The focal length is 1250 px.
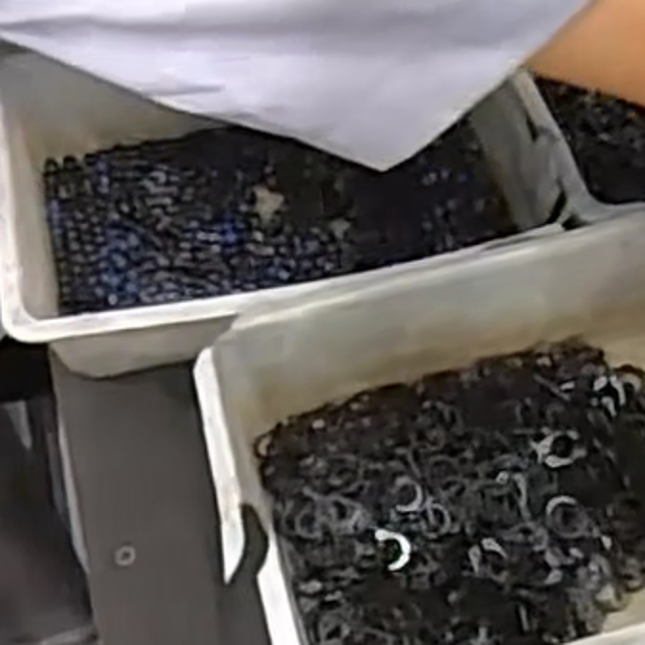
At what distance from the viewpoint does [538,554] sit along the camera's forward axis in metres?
0.407

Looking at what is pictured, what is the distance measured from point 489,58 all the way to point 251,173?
169 millimetres

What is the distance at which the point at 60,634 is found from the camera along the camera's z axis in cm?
121.6

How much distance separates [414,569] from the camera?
15.99 inches

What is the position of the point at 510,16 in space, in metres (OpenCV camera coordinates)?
(0.054, -0.088, 0.356)

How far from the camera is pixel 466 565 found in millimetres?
404

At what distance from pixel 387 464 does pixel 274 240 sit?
0.373ft

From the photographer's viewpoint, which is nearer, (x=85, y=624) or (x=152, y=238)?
(x=152, y=238)

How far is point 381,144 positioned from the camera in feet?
1.342

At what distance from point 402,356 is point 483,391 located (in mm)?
31

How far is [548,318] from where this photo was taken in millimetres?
451

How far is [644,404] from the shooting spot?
44.4 centimetres

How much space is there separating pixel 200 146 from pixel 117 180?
0.040 metres

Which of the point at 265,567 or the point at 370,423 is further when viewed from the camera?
the point at 370,423

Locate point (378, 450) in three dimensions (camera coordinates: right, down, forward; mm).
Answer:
(19, 45, 434)

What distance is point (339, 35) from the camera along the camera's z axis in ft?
1.237

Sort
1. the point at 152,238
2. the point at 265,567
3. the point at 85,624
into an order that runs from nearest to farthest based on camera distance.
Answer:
the point at 265,567
the point at 152,238
the point at 85,624

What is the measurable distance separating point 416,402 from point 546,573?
0.079 meters

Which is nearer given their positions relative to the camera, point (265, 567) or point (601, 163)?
point (265, 567)

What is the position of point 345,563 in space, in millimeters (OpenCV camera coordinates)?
(8, 79, 408)

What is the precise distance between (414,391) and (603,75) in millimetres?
138

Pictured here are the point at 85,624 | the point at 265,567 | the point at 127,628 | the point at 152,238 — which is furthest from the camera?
the point at 85,624

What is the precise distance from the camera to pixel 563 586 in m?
0.402
